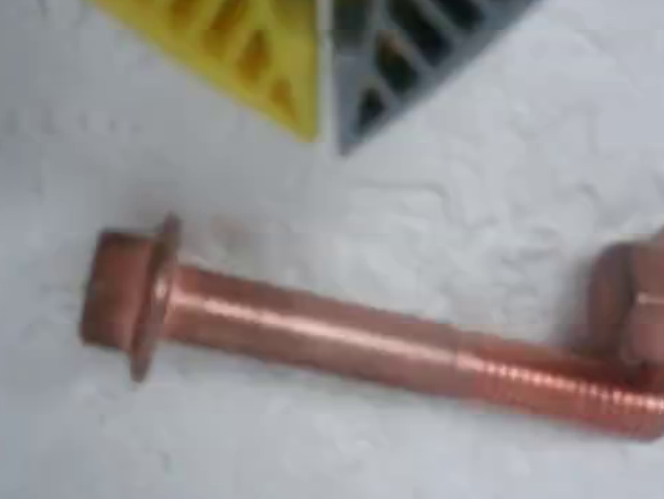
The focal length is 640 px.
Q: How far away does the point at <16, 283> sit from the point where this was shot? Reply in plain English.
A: Maybe 15.2 cm.
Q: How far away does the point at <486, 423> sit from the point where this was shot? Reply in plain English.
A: Maybe 15.0 cm.
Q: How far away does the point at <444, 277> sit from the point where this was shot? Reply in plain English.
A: Maybe 15.3 cm.
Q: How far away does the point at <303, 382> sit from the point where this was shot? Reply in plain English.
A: Maybe 15.1 cm.
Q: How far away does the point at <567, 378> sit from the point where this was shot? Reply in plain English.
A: Maybe 13.7 cm.
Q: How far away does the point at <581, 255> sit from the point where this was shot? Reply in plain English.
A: Maybe 15.4 cm.
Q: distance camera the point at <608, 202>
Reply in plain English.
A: Depth: 15.5 cm.
